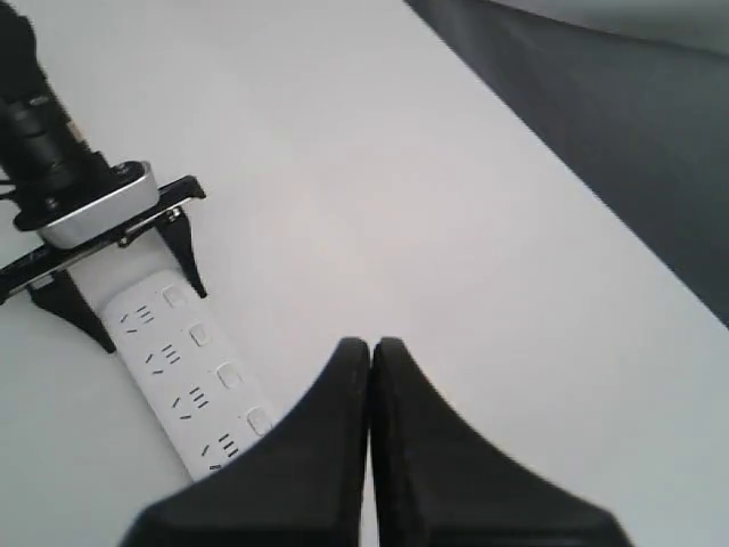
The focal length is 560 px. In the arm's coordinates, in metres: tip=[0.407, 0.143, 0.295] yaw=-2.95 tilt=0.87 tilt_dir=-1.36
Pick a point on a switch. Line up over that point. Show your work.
Switch: pixel (229, 375)
Where the gripper would land: (363, 520)
Offset right in the picture ≈ -0.100 m
Offset up in the picture ≈ 0.094 m
Picture right, in the arm's axes = (cos(yaw), sin(yaw)) = (cos(-2.95), sin(-2.95)) = (-0.982, -0.190)
Picture up, in the arm's axes = (-sin(yaw), cos(yaw)) = (0.190, -0.982)
Move = offset right × picture right + offset up × picture up = -0.100 × (-0.982, -0.190) + 0.094 × (0.190, -0.982) = (0.116, -0.073) m
Goal = tip + move = (0.407, 0.143) + (0.116, -0.073) = (0.523, 0.070) m
Distance to move = √(0.116² + (-0.073)²) = 0.137 m
Lined up before moving (within 0.02 m)? 0.137 ≥ 0.02, so no
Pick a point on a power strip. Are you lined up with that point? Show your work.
Power strip: pixel (209, 403)
Where the gripper would land: (363, 520)
Offset right in the picture ≈ -0.111 m
Offset up in the picture ≈ 0.073 m
Picture right, in the arm's axes = (cos(yaw), sin(yaw)) = (cos(-2.95), sin(-2.95)) = (-0.982, -0.190)
Picture up, in the arm's axes = (-sin(yaw), cos(yaw)) = (0.190, -0.982)
Move = offset right × picture right + offset up × picture up = -0.111 × (-0.982, -0.190) + 0.073 × (0.190, -0.982) = (0.123, -0.051) m
Goal = tip + move = (0.407, 0.143) + (0.123, -0.051) = (0.530, 0.092) m
Distance to move = √(0.123² + (-0.051)²) = 0.133 m
Lined up (within 0.02 m)? 0.133 ≥ 0.02, so no
